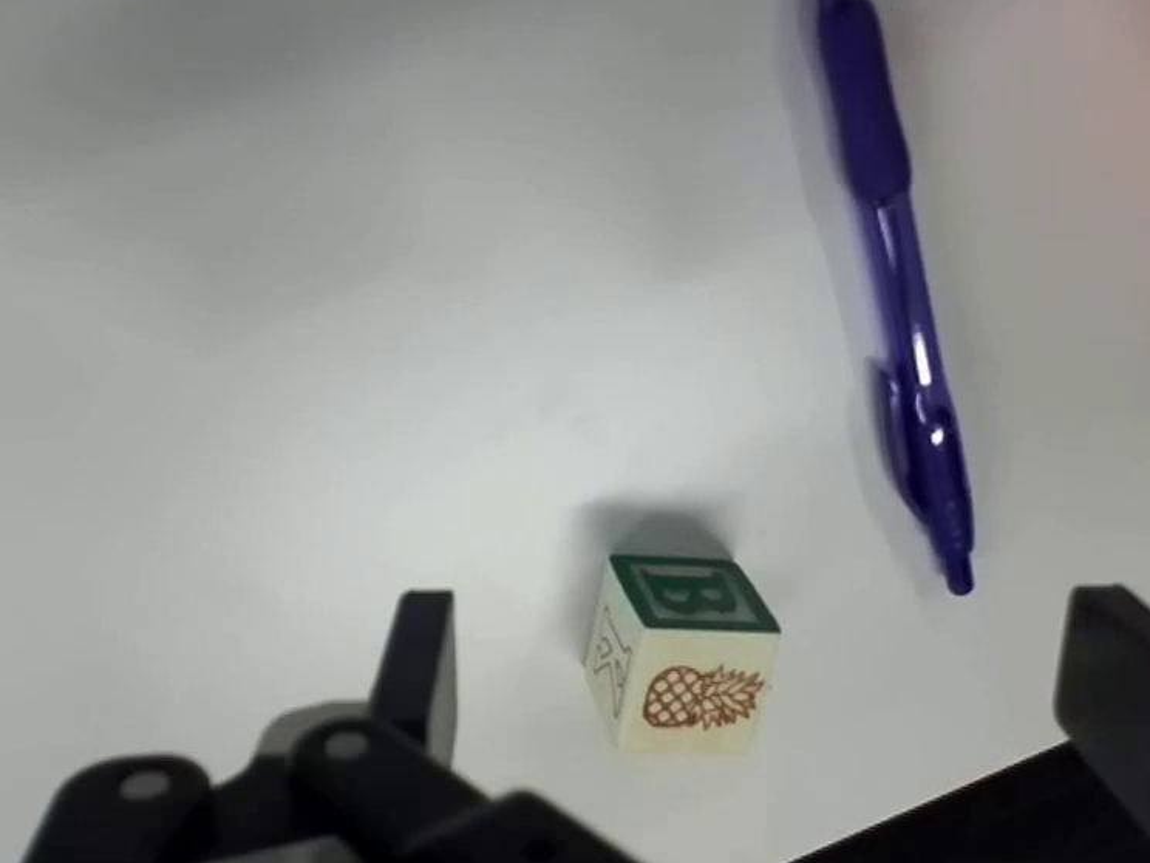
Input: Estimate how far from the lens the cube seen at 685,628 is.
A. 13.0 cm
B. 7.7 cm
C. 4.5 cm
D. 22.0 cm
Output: D
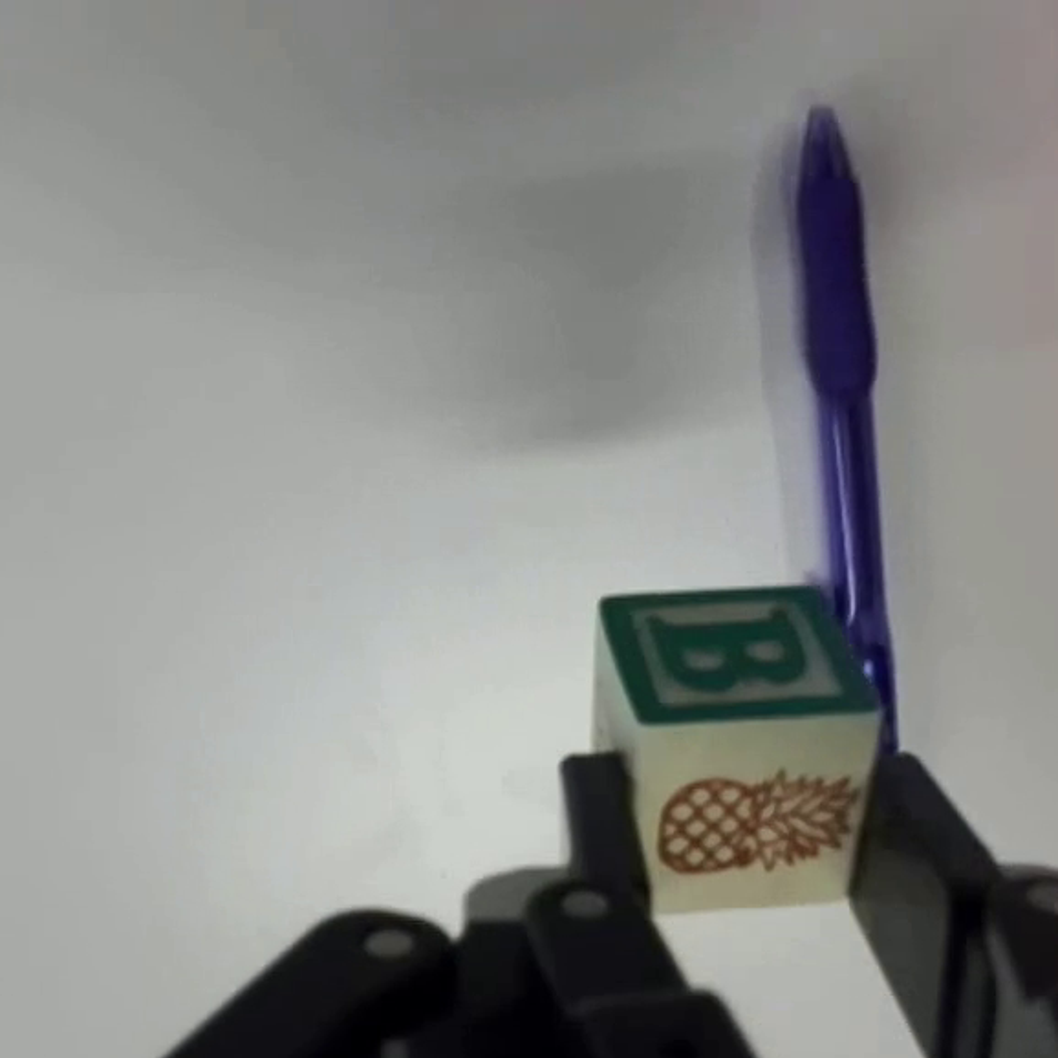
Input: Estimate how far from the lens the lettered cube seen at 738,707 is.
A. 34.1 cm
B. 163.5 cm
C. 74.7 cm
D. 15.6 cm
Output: D
